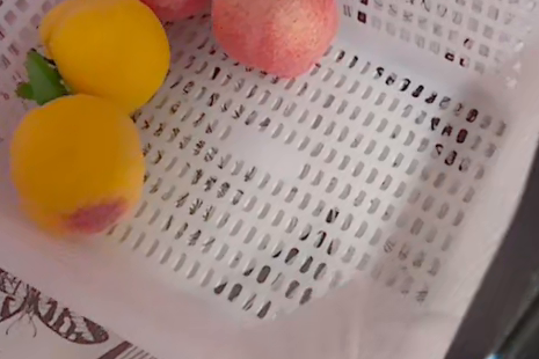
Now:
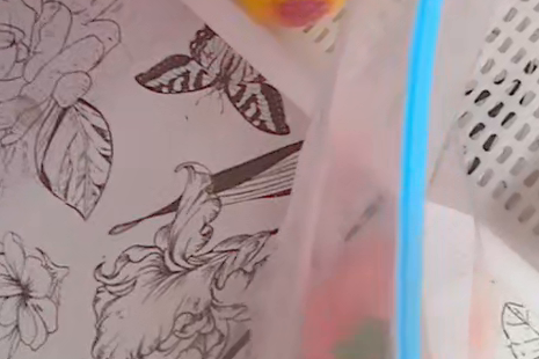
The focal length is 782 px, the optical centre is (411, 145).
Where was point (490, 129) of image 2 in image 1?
[305, 284]
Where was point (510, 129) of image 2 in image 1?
[323, 279]
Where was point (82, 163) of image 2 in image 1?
out of view
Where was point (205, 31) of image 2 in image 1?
out of view
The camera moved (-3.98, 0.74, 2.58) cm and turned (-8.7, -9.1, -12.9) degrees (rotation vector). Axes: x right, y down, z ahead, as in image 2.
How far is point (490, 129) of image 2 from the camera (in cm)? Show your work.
In image 1: (305, 284)
Lens distortion: small, but non-square pixels can throw off triangulation
Depth by eye: about 43.0 cm
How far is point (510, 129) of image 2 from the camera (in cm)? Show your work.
In image 1: (323, 279)
Lens distortion: small, but non-square pixels can throw off triangulation
Depth by eye: about 43.0 cm
